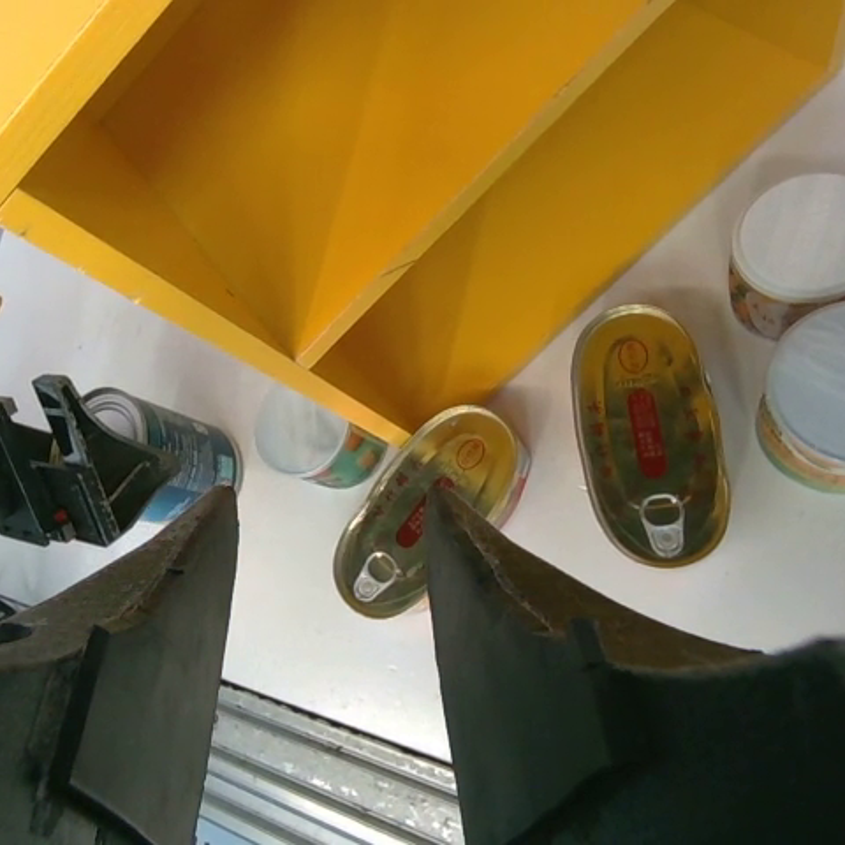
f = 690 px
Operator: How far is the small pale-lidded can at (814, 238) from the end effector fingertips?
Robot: About 0.309 m
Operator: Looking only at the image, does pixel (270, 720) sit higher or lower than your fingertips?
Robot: Lower
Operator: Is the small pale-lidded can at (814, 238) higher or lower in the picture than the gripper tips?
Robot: Higher
